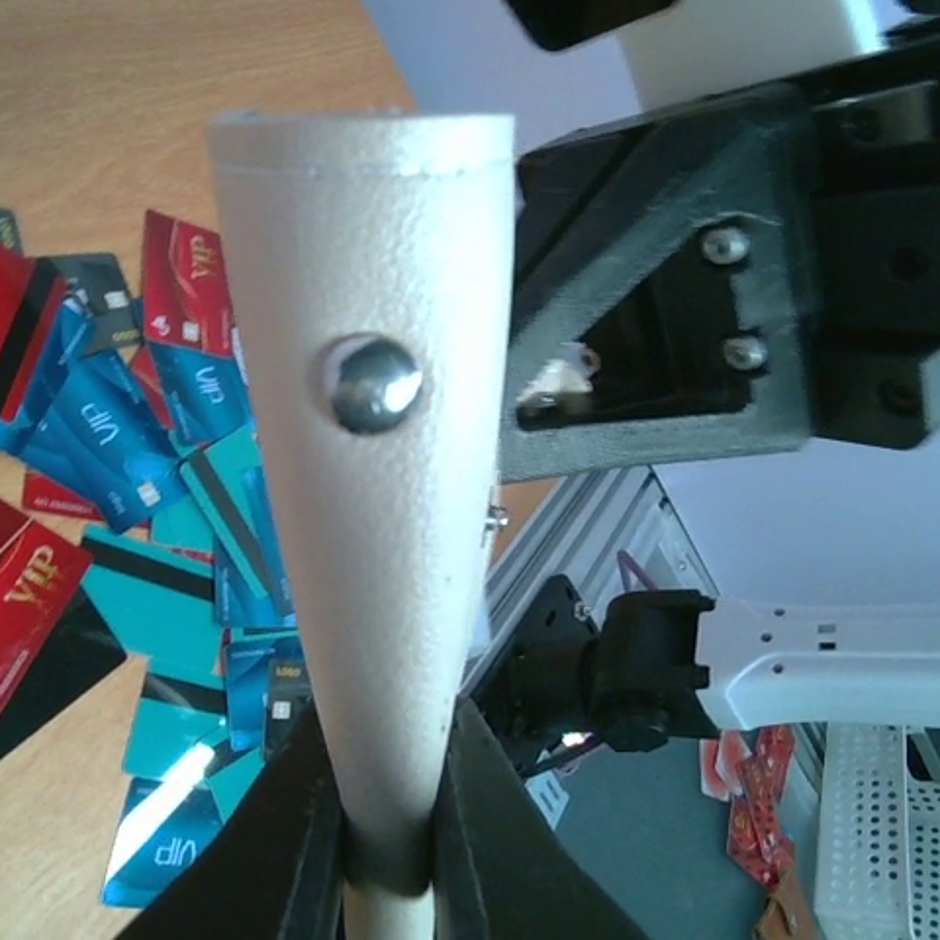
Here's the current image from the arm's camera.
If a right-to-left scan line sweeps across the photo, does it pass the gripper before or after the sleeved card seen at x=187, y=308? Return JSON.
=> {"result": "before"}
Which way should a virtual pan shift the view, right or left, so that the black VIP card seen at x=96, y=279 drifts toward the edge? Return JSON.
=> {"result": "right"}
